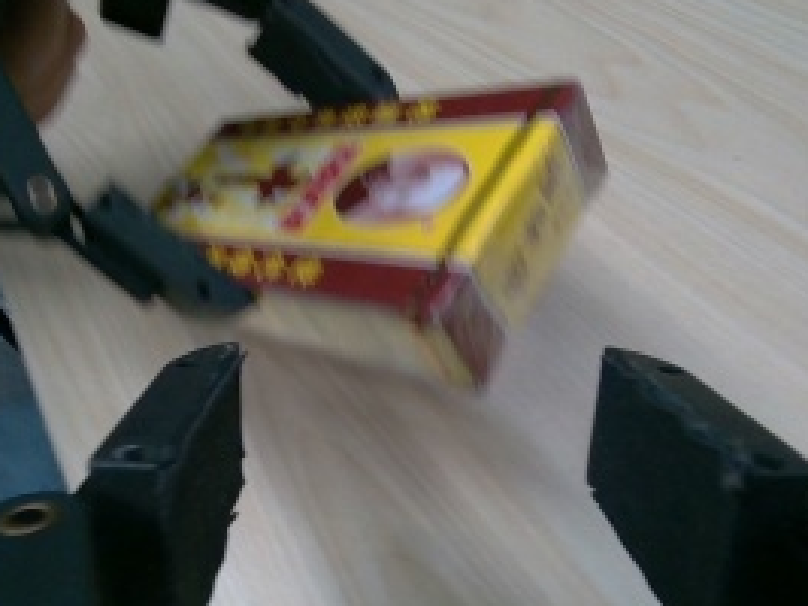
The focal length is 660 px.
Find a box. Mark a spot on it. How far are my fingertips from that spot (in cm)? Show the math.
Where the fingertips would meet: pixel (404, 393), depth ≈ 11.2 cm
Box: pixel (388, 213), depth ≈ 12.7 cm
Forward = object depth - fingertip depth = 12.7 - 11.2 = 1.5 cm
Right of the fingertips ≈ -0.2 cm
Down from the fingertips ≈ -3.3 cm
Distance = sqrt(forward^2 + right^2 + down^2) = sqrt(1.5^2 + (-0.2)^2 + (-3.3)^2) = 3.6 cm
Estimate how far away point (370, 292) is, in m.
0.115
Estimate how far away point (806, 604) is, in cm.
6.7
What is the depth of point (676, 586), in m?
0.081
